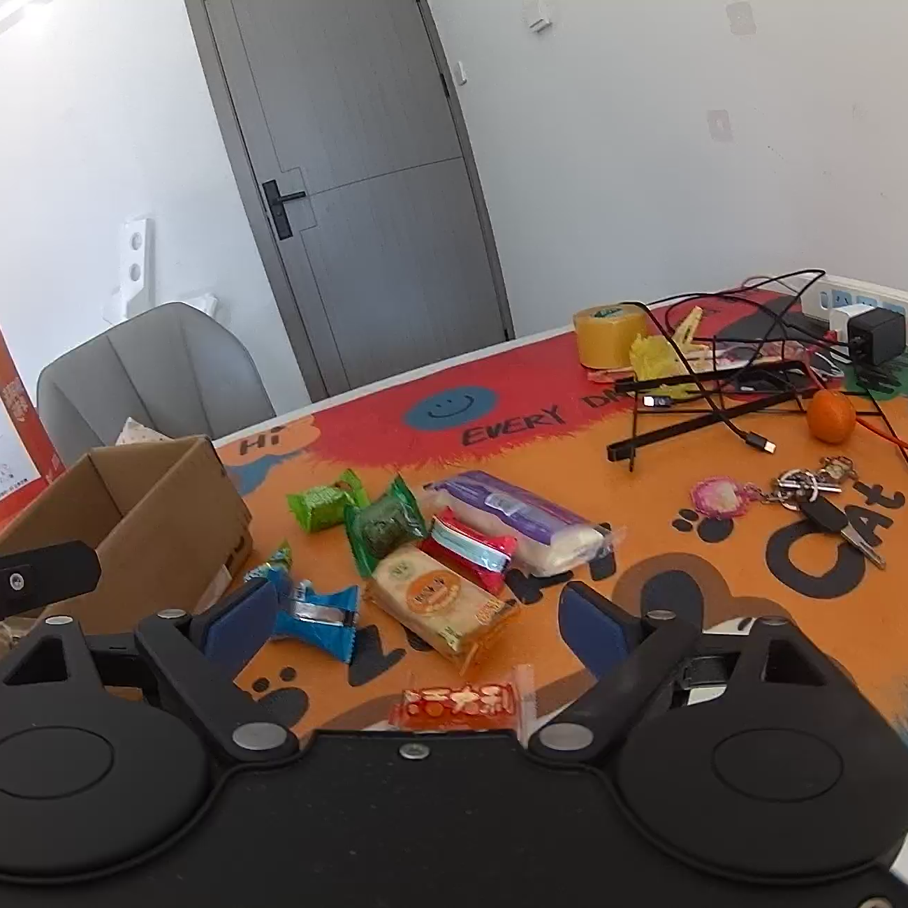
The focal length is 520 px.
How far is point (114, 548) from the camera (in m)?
0.257
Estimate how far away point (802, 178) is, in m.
0.498
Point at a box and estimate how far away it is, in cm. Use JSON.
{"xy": [164, 518], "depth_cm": 29.3}
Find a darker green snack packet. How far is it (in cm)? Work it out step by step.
Pixel: (393, 522)
Opposite edges: (350, 546), (417, 504)
Size in the image = sqrt((417 - 350)**2 + (546 - 504)**2) = 79 px
Physical size ~ 5.2 cm
Depth = focal length * physical size / size in the image = 520 * 5.2 / 79 = 34.2 cm
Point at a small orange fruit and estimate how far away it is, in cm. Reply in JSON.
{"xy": [832, 418], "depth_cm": 29.3}
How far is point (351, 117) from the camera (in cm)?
162.8
